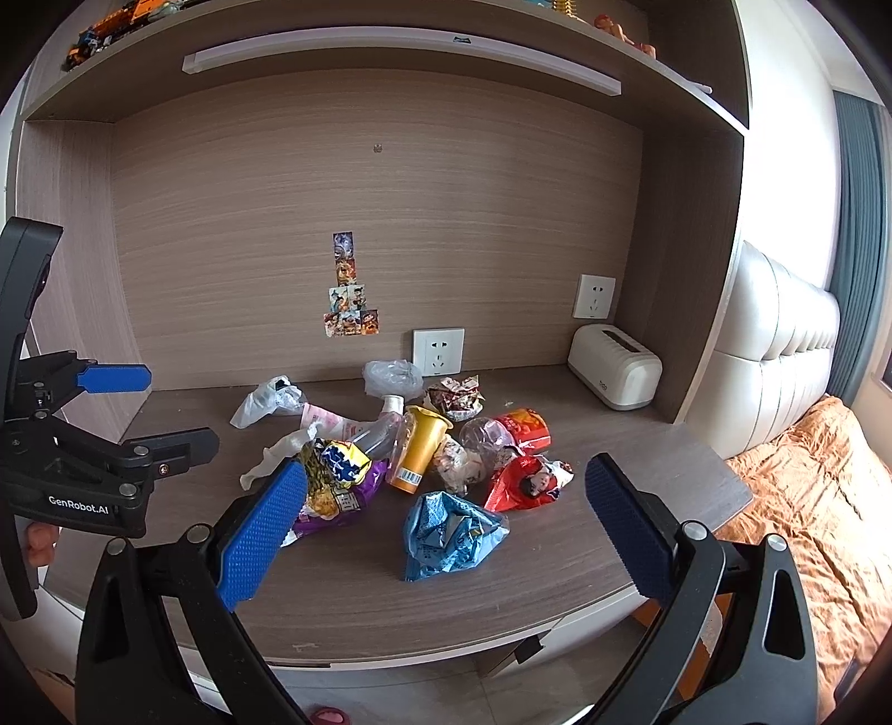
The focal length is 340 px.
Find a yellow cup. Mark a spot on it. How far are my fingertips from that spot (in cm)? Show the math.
Where the fingertips would meet: at (447, 460), depth ≈ 12.9 cm
Yellow cup: at (422, 431), depth ≈ 35.7 cm
Ahead = object depth − fingertip depth = 35.7 − 12.9 = 22.8 cm
Right of the fingertips ≈ -2.4 cm
Down from the fingertips ≈ 3.3 cm
Distance = √(ahead² + right² + down²) = √(22.8² + (-2.4)² + 3.3²) = 23.2 cm
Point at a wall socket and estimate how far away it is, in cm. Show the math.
Location: (435, 348)
Edge pixels: (413, 352), (462, 352)
Span in the image = 462 − 413 = 49 px
Actual span ≈ 8.3 cm
Depth = focal length × actual span ÷ span in the image = 340 × 8.3 ÷ 49 = 57.6 cm
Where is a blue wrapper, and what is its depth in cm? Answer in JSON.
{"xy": [450, 535], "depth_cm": 25.9}
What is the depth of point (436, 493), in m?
0.27
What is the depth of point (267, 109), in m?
0.32
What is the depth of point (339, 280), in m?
0.48
